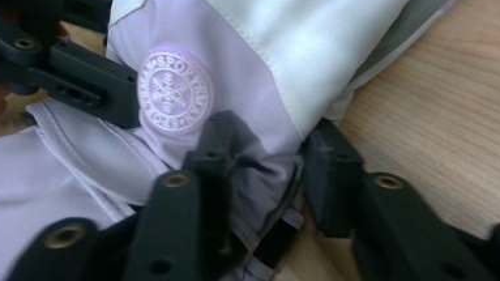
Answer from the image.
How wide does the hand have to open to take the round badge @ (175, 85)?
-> 0.024 m
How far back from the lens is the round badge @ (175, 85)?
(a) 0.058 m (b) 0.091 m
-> (b)
